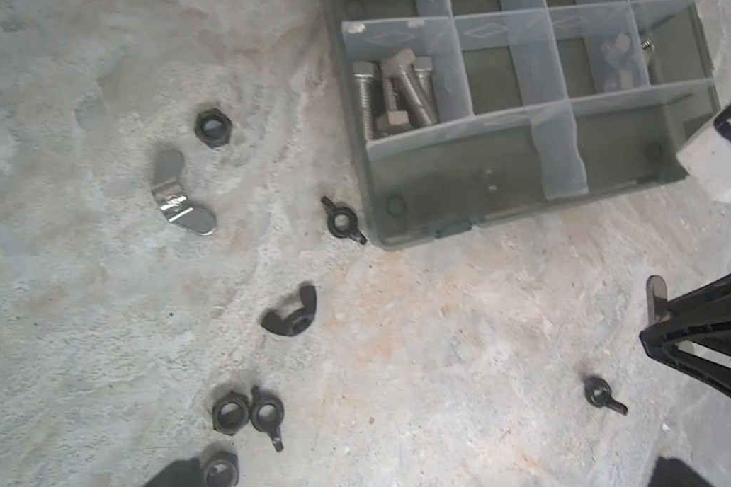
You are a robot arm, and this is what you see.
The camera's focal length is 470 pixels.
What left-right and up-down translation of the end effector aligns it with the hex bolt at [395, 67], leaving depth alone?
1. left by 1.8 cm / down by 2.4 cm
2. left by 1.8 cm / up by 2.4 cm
2.
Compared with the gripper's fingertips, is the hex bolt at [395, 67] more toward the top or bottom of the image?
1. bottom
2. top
2.
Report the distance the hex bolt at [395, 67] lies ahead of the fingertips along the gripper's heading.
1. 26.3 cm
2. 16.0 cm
1.
